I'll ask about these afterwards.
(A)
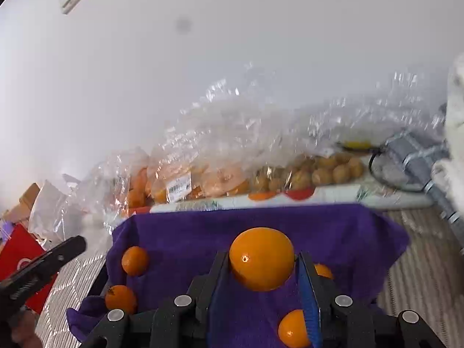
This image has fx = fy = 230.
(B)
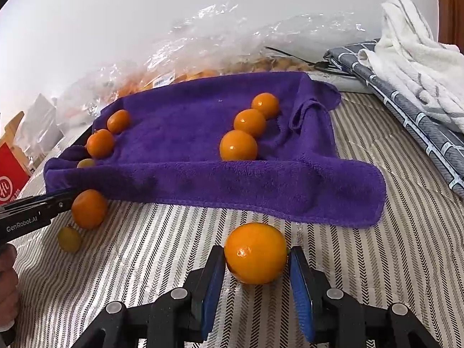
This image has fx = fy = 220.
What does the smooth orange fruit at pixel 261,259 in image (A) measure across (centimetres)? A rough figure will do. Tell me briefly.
Roughly 3 centimeters.
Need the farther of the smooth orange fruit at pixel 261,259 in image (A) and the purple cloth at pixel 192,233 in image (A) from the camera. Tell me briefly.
The purple cloth, it's more distant.
